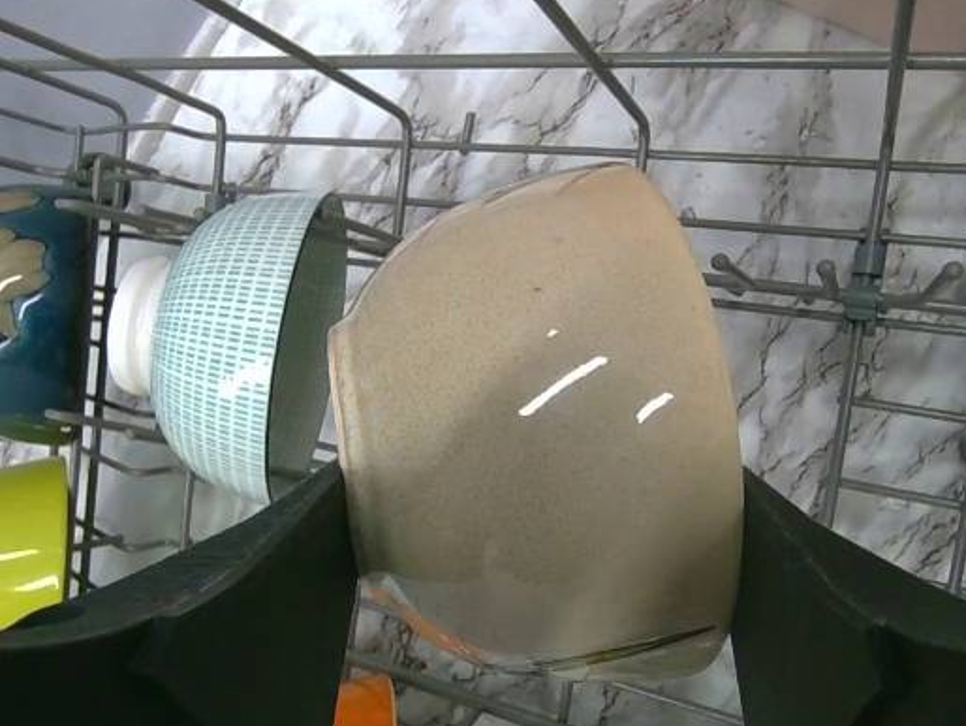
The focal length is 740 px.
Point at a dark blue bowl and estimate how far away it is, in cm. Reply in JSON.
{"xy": [31, 247], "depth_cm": 29.8}
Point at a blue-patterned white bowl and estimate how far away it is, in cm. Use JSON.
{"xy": [252, 301], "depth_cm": 21.1}
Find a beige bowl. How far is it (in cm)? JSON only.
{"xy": [536, 405], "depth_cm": 12.2}
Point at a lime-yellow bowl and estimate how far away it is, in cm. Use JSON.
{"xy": [17, 501], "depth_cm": 33.1}
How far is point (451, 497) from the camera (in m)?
0.126
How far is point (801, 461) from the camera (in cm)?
30.3
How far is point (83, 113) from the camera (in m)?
0.408
